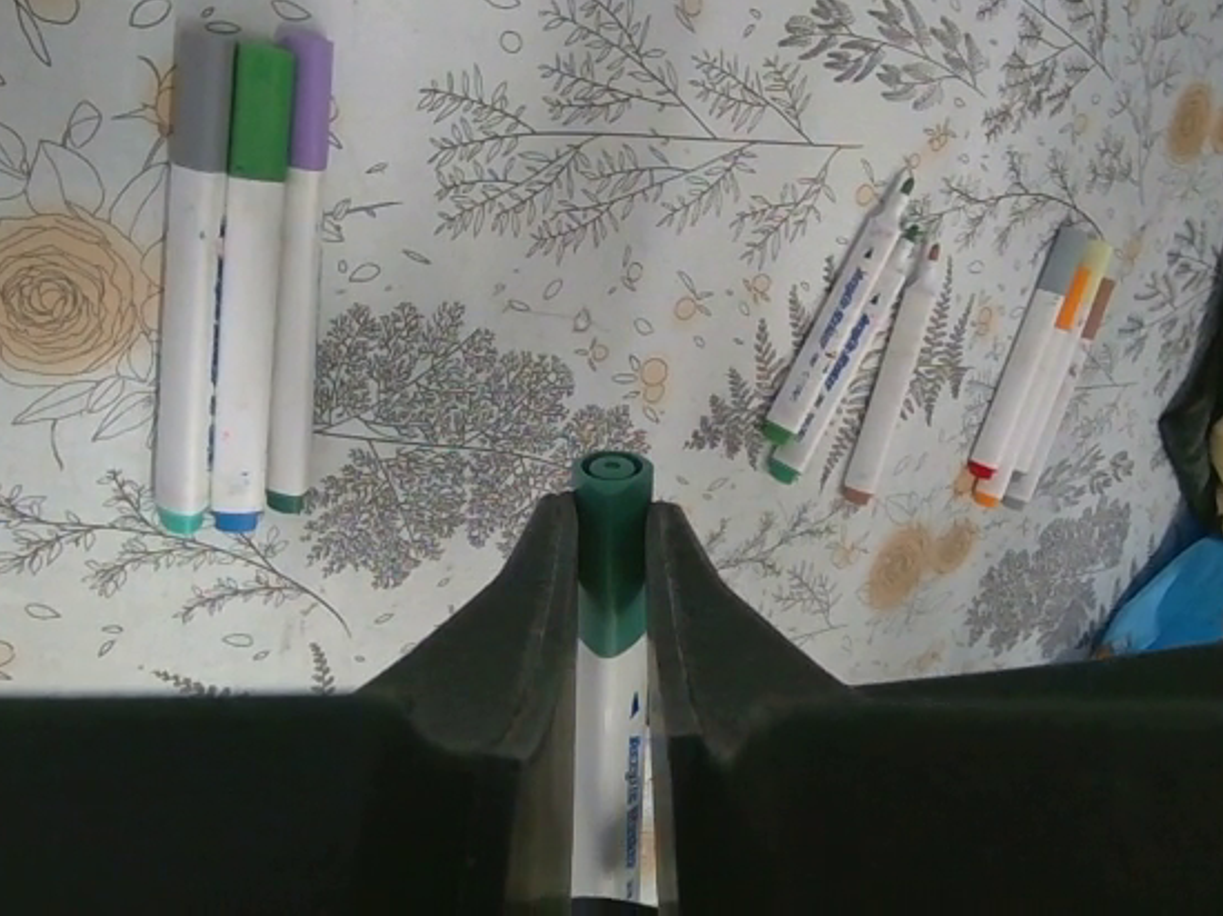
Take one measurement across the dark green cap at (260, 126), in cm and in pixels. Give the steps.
Real size: about 3.0 cm
Opposite edges: (256, 178), (267, 43)
Size in pixels = sqrt((267 - 256)^2 + (178 - 43)^2) = 135 px
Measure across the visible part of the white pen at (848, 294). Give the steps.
Real size: about 11.3 cm
Opposite edges: (774, 443), (908, 177)
Size in pixels = sqrt((908 - 774)^2 + (443 - 177)^2) = 298 px
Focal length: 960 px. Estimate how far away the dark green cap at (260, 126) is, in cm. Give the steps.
Depth = focal length * real size / size in pixels = 960 * 3.0 / 135 = 21.3 cm
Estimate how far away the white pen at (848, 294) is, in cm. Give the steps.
Depth = focal length * real size / size in pixels = 960 * 11.3 / 298 = 36.4 cm
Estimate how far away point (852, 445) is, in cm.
40.4
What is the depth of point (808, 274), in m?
0.355
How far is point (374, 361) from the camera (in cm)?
26.9
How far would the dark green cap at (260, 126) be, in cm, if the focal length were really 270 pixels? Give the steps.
Depth = focal length * real size / size in pixels = 270 * 3.0 / 135 = 6.0 cm
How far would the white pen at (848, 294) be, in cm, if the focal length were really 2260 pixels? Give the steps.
Depth = focal length * real size / size in pixels = 2260 * 11.3 / 298 = 85.7 cm
